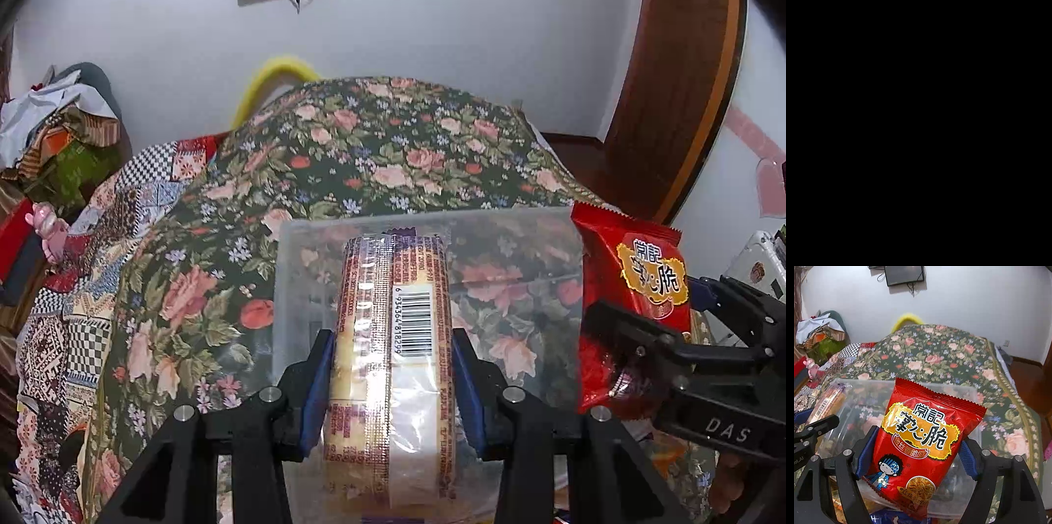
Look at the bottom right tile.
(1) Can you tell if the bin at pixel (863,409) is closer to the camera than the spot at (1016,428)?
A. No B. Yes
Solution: A
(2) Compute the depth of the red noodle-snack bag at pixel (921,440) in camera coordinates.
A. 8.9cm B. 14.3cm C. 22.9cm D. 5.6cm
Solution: A
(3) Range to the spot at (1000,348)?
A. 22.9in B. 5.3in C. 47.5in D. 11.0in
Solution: C
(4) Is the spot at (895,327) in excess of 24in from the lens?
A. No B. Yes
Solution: B
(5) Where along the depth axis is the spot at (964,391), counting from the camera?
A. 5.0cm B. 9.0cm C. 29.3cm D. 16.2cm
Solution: D
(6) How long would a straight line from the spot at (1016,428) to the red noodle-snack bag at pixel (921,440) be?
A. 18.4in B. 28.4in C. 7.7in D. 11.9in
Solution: C
